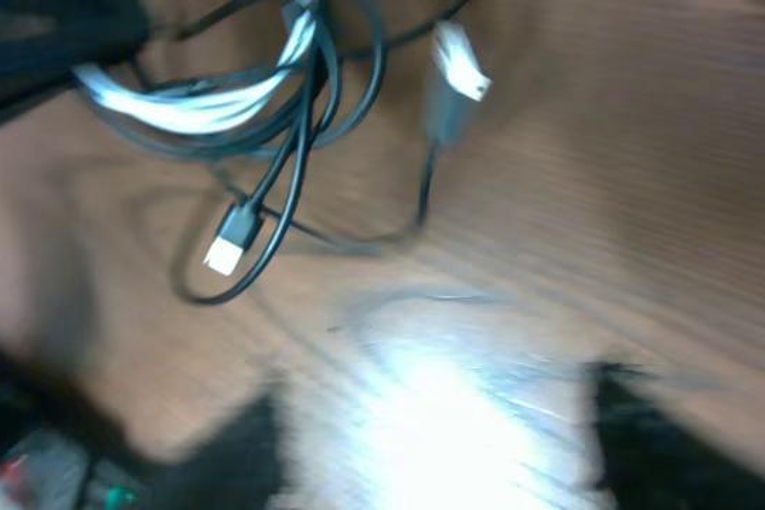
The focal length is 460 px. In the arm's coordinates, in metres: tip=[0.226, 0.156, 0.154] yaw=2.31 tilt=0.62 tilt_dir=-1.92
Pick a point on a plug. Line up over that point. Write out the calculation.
Plug: pixel (456, 101)
Spot straight below the gripper: (519, 351)
Offset right in the picture ≈ -0.034 m
Offset up in the picture ≈ 0.144 m
Picture right, in the arm's axes = (cos(yaw), sin(yaw)) = (cos(2.31), sin(2.31)) = (-0.674, 0.739)
Picture up, in the arm's axes = (-sin(yaw), cos(yaw)) = (-0.739, -0.674)
Move = offset right × picture right + offset up × picture up = -0.034 × (-0.674, 0.739) + 0.144 × (-0.739, -0.674) = (-0.083, -0.122) m
New position = tip + move = (0.226, 0.156) + (-0.083, -0.122) = (0.143, 0.034) m
Distance to move = √((-0.083)² + (-0.122)²) = 0.148 m
Lined up before moving (within 0.02 m)? 0.148 ≥ 0.02, so no
